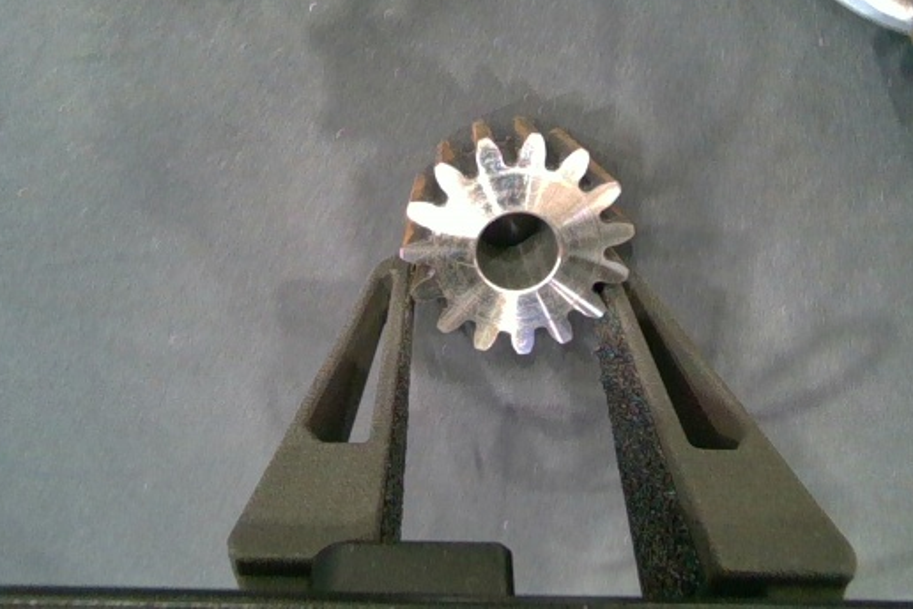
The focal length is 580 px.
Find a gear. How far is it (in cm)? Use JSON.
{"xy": [491, 271], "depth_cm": 11.5}
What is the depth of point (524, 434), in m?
0.156
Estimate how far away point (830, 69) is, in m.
0.121
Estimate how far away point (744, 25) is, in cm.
11.8
